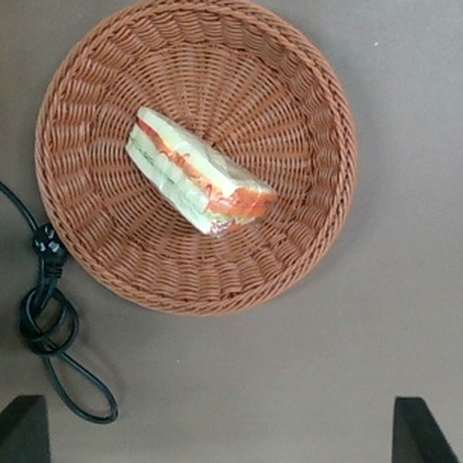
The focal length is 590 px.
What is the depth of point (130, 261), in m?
0.58
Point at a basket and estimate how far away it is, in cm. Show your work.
Pixel: (303, 218)
Edges: (35, 154), (356, 154)
Apparent span = 356 - 35 = 321 px
True span ≈ 29.0 cm
Depth = focal length · true span / apparent span = 590 · 29.0 / 321 = 53.3 cm
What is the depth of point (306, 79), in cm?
53.0
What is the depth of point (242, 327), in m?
0.62
